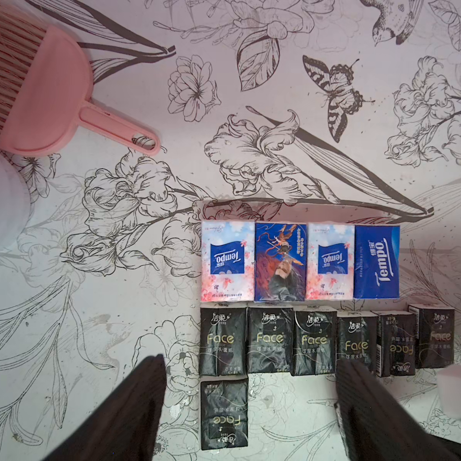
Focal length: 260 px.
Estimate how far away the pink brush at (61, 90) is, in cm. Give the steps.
Actual size ≈ 10.9 cm
Edge pixels: (31, 156), (81, 48)
Size in pixels = sqrt((81 - 31)^2 + (156 - 48)^2) = 119 px
Depth = focal length * actual size / size in pixels = 260 * 10.9 / 119 = 23.8 cm
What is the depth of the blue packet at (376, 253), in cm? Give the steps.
Actual size ≈ 7.2 cm
Edge pixels: (376, 298), (377, 225)
Size in pixels = sqrt((377 - 376)^2 + (298 - 225)^2) = 73 px
Depth = focal length * actual size / size in pixels = 260 * 7.2 / 73 = 25.6 cm
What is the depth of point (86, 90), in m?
0.253
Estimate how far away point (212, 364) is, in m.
0.252
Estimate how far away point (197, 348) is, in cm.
27.2
